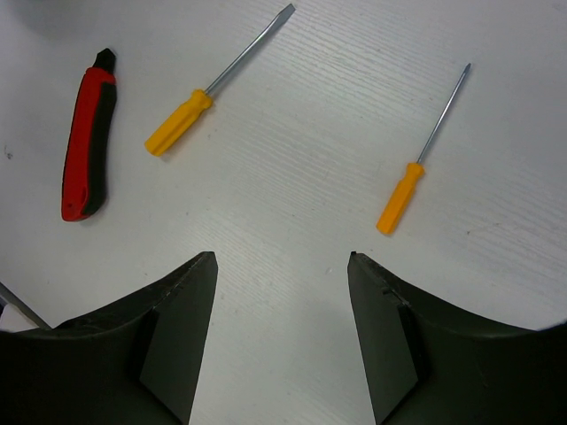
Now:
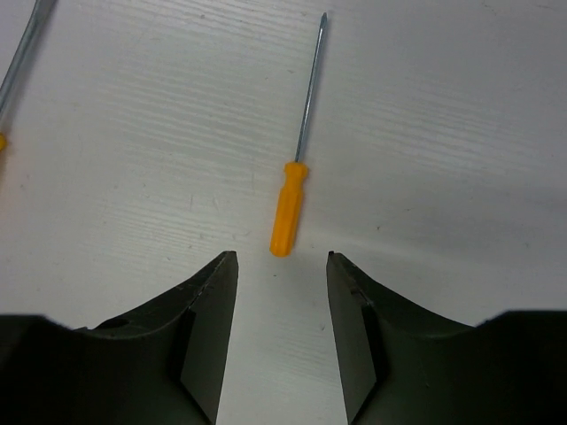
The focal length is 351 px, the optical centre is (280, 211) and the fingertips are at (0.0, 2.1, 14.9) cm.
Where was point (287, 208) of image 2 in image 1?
[399, 197]
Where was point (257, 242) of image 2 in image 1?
[367, 218]
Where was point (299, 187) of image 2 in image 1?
[413, 183]
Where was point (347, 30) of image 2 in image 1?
[483, 78]
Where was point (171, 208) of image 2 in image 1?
[308, 176]
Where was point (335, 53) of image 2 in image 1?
[469, 93]
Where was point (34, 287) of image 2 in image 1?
[186, 211]
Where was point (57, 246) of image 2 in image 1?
[214, 184]
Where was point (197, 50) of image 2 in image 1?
[367, 70]
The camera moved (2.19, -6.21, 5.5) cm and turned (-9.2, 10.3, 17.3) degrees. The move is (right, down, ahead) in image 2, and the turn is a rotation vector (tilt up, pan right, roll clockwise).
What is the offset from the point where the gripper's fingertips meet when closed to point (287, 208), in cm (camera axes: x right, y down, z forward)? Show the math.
Match in image 1: (399, 197)
Lens distortion: small
Corrected for the turn = (399, 197) rotated by (9.2, -10.3, -17.3) degrees = (317, 117)
Disparity in y = 117 − 208 = -91 px
Pixels from centre = 117 − 211 = -94 px
Depth = (focal length × move down − pixels from centre × move ahead) / disparity = (351 × (-6.21) − (-94) × 5.5) / (-91) = (-2179.71 − (-517)) / (-91) = -1662.71 / (-91) = 18.3 cm
Right of the camera = (x − centre x) × depth / focal length = (287 − 280) × 18.3 / 351 = 0.4 cm
Down from the camera = (y − centre y) × depth / focal length = (208 − 211) × 18.3 / 351 = -0.2 cm
From the fingertips = (right, down, depth) − fingertips = (0.4, -0.2, 18.3) − (0.0, 2.1, 14.9) = (0.4, -2.3, 3.4) cm
Would the fingertips close on that exact spot? no
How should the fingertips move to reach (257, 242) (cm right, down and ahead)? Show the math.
Match in image 1: (367, 218)
Lens distortion: small
Corrected for the turn = (367, 218) rotated by (9.2, -10.3, -17.3) degrees = (294, 146)
Disparity in y = 146 − 242 = -96 px
Pixels from centre = 146 − 211 = -65 px
Depth = (focal length × move down − pixels from centre × move ahead) / disparity = (351 × (-6.21) − (-65) × 5.5) / (-96) = (-2179.71 − (-357.5)) / (-96) = -1822.21 / (-96) = 19.0 cm
Right of the camera = (x − centre x) × depth / focal length = (257 − 280) × 19.0 / 351 = -1.2 cm
Down from the camera = (y − centre y) × depth / focal length = (242 − 211) × 19.0 / 351 = 1.7 cm
From the fingertips = (right, down, depth) − fingertips = (-1.2, 1.7, 19.0) − (0.0, 2.1, 14.9) = (-1.2, -0.4, 4.1) cm
Would the fingertips close on that exact spot? no
